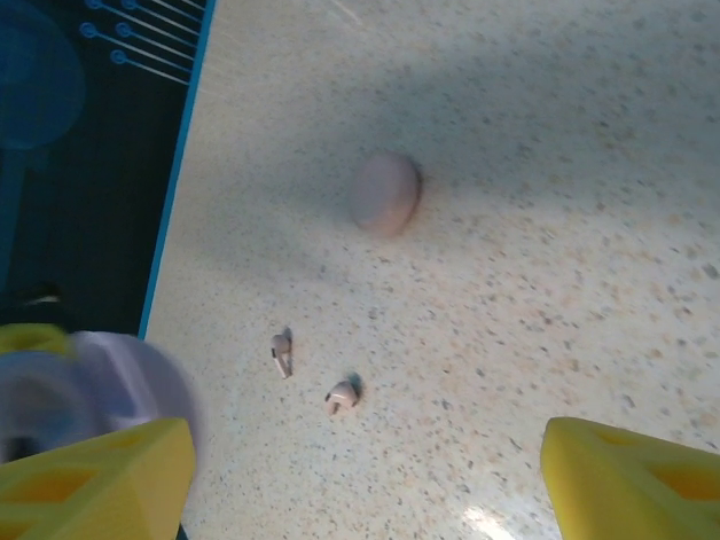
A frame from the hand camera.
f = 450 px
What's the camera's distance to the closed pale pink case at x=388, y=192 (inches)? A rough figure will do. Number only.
10

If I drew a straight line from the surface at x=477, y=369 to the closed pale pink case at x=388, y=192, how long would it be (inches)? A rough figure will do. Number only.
4

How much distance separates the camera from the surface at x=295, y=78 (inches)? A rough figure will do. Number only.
15

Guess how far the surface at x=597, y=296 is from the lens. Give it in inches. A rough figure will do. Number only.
7

